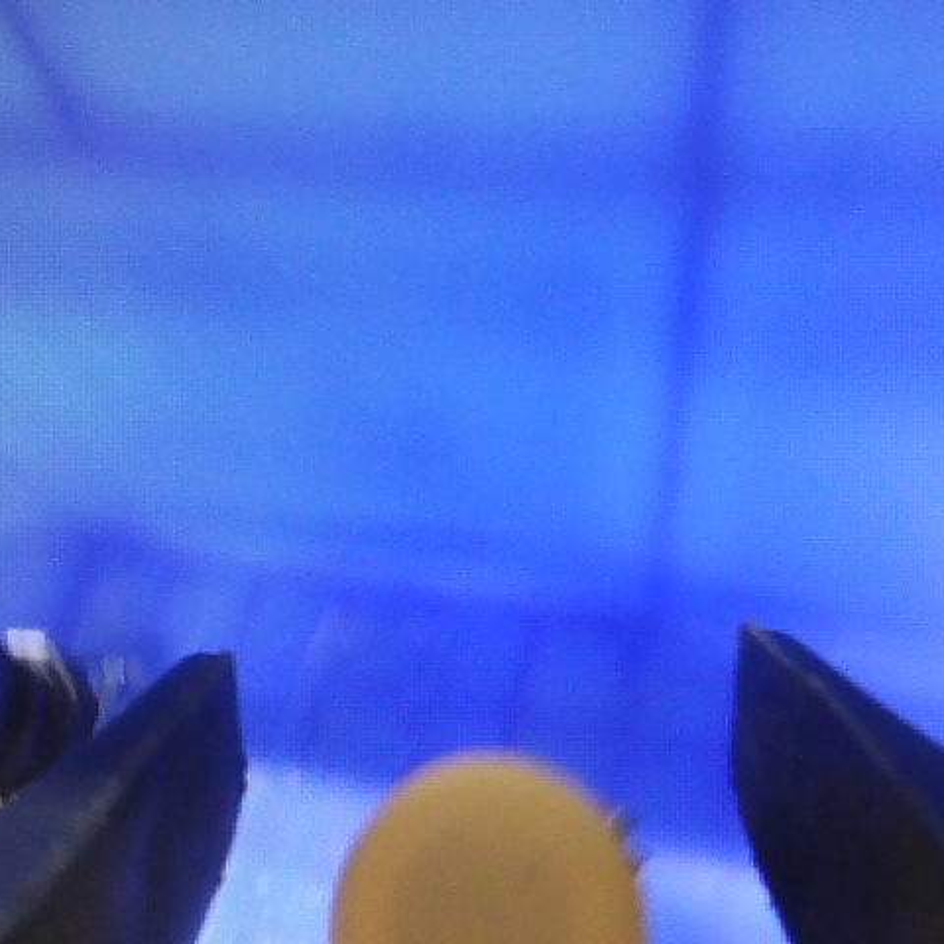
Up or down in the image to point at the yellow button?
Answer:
Down, as the camera sees it.
